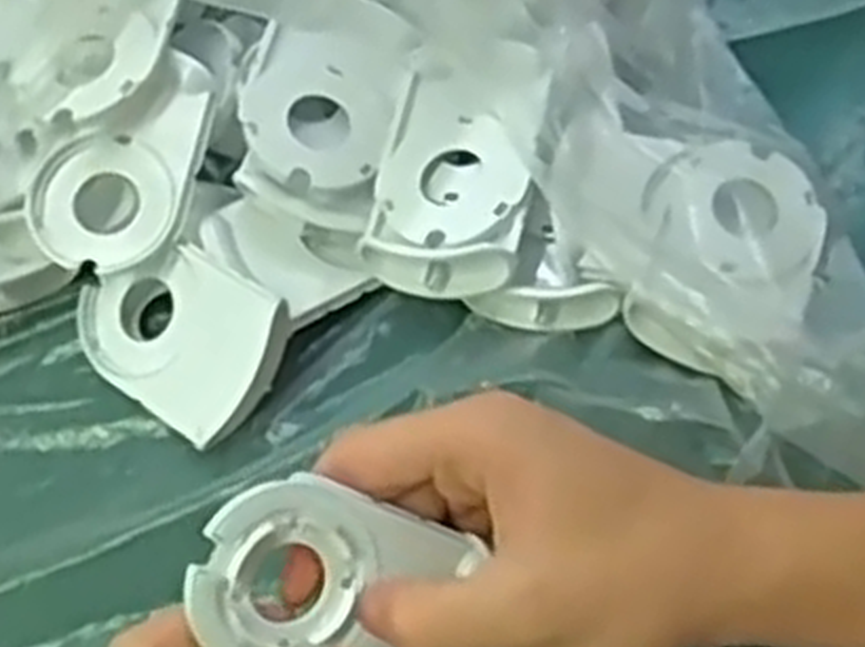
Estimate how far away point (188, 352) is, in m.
0.442
